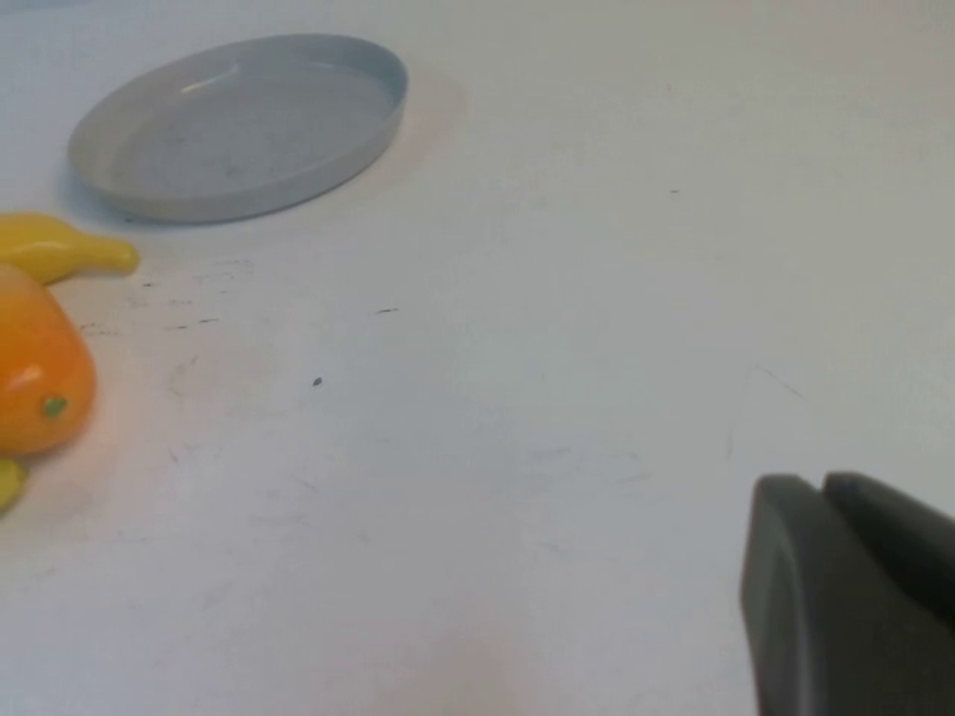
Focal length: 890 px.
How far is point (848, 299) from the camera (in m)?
0.344
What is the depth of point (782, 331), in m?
0.334
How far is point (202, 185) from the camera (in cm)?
45.3
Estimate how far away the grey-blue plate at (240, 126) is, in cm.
45.5
